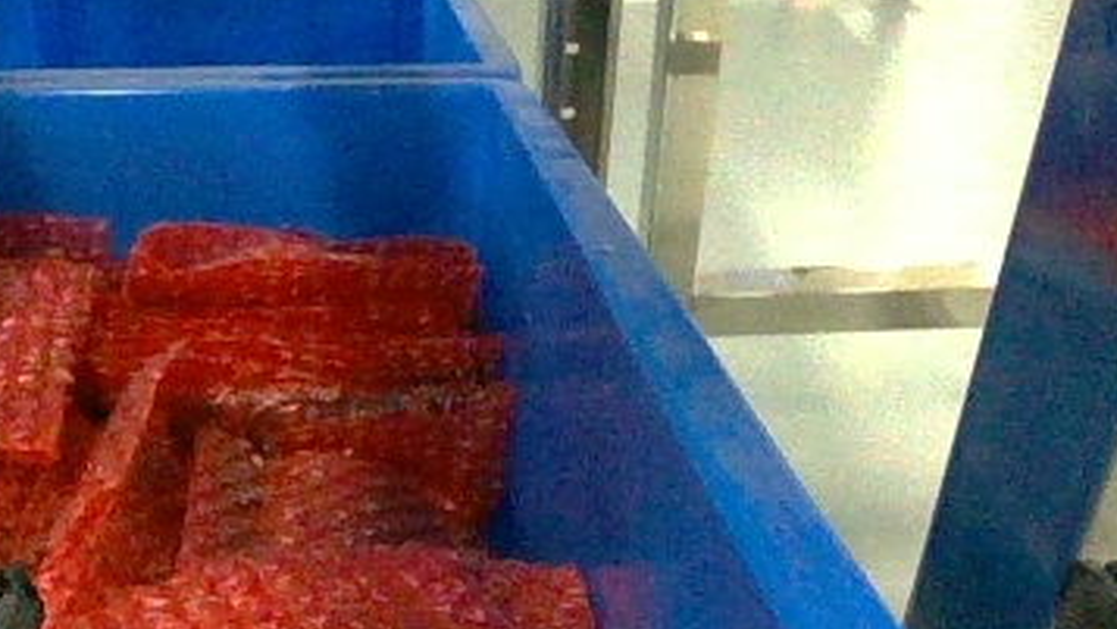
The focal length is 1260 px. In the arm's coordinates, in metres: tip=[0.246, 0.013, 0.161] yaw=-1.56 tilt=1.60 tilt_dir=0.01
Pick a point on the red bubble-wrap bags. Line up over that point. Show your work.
Red bubble-wrap bags: at (120, 502)
Where the gripper would land: below the picture
Offset right in the picture ≈ -0.096 m
Offset up in the picture ≈ 0.210 m
Picture right, in the arm's axes = (cos(yaw), sin(yaw)) = (cos(-1.56), sin(-1.56)) = (0.011, -1.000)
Picture up, in the arm's axes = (-sin(yaw), cos(yaw)) = (1.000, 0.011)
Move = offset right * picture right + offset up * picture up = -0.096 * (0.011, -1.000) + 0.210 * (1.000, 0.011) = (0.209, 0.098) m
Goal = tip + move = (0.246, 0.013) + (0.209, 0.098) = (0.455, 0.111) m
Distance to move = sqrt(0.209^2 + 0.098^2) = 0.231 m
Lined up already (within 0.02 m)? 0.231 >= 0.02, so no
